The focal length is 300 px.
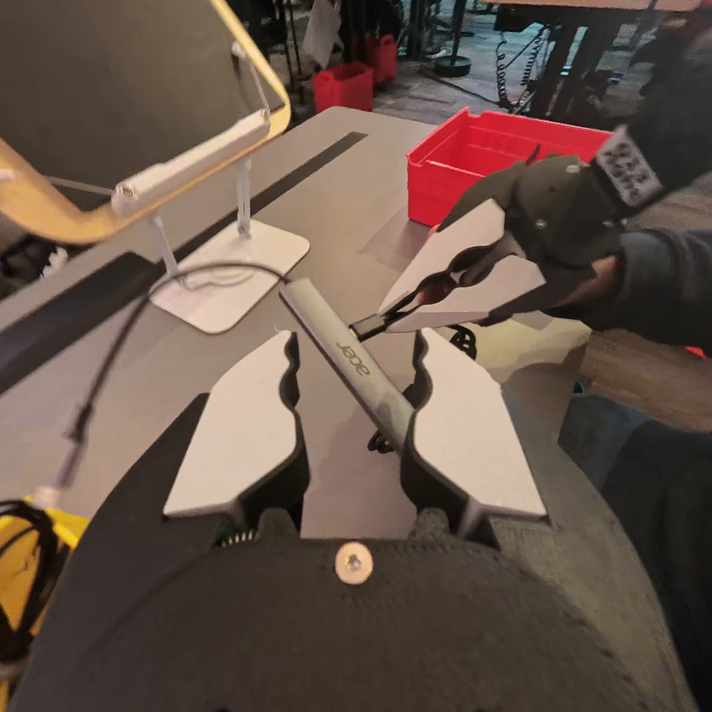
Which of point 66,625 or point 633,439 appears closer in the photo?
point 66,625

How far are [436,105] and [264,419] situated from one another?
11.217 feet

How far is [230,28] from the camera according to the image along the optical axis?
0.360 metres

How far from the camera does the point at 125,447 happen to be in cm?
32.7

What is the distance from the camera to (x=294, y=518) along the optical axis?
280mm

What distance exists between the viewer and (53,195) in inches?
10.02

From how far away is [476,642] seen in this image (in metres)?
0.041

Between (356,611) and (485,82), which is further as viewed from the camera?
(485,82)

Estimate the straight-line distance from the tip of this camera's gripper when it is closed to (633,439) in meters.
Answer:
0.374

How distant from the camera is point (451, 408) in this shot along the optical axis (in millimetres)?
84

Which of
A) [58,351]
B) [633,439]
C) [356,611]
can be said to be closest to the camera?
[356,611]

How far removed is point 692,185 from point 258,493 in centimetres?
283.4

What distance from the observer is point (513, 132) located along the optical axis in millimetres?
507

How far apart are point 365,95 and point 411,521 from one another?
3167mm

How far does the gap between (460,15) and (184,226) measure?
13.036 ft

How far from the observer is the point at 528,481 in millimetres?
65

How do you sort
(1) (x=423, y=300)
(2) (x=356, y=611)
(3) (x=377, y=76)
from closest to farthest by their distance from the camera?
(2) (x=356, y=611), (1) (x=423, y=300), (3) (x=377, y=76)

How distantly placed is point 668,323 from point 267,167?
28.73 inches

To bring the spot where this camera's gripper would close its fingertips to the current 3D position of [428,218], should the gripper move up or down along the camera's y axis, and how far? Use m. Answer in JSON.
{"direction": "up", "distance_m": 0.220}

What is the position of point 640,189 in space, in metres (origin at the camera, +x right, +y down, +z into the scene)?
(0.154, -0.090, 0.162)

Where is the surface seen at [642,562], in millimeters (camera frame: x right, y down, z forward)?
(232, 168, 243)

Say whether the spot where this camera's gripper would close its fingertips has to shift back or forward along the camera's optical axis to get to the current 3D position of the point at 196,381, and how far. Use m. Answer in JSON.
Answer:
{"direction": "forward", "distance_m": 0.226}

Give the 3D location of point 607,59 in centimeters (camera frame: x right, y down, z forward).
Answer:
(251.8, -297.1, 299.0)

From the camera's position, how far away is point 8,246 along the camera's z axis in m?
1.736

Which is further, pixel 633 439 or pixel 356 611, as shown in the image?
pixel 633 439

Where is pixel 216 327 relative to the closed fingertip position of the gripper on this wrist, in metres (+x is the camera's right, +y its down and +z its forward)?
(-0.192, -0.029, 0.267)

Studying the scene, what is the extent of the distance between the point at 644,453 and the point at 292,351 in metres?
0.395
